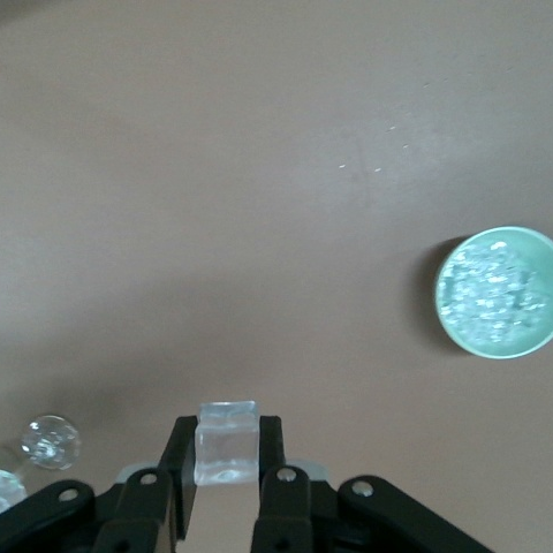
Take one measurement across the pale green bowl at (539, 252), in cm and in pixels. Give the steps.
Physical size ~ 13.7 cm
Opposite edges: (504, 227), (504, 358)
Apparent size = 358 - 227 = 131 px
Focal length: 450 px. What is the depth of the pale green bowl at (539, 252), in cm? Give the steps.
Depth = focal length * physical size / apparent size = 450 * 13.7 / 131 = 47.1 cm
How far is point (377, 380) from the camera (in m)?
0.515
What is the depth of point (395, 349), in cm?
51.0
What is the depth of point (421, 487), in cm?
52.9
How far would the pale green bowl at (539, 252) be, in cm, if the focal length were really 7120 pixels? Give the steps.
Depth = focal length * physical size / apparent size = 7120 * 13.7 / 131 = 744.6 cm
